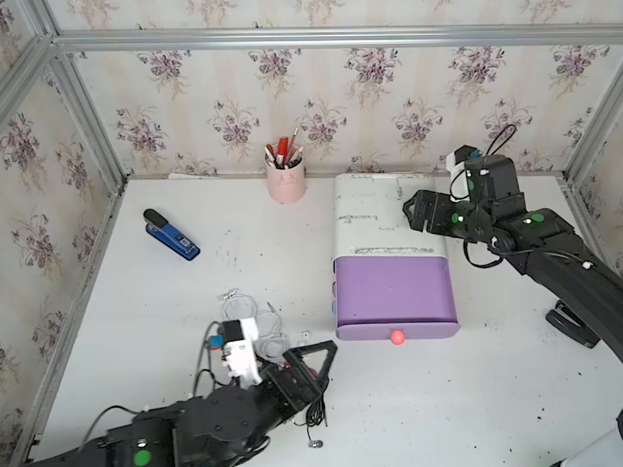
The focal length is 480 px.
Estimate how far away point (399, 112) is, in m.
1.144
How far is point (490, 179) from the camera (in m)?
0.638
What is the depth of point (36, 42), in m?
0.913
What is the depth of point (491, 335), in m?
0.954
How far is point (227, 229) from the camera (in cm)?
111.4
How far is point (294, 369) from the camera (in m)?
0.578
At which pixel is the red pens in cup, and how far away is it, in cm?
(281, 155), 113.1 cm
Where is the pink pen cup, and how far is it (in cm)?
(286, 183), 111.6 cm
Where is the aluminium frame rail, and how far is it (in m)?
(65, 40), 0.949 m
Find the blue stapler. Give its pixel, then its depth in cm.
(158, 227), 107.1 cm
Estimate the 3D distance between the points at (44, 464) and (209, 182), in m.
0.843
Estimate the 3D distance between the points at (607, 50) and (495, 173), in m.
0.619
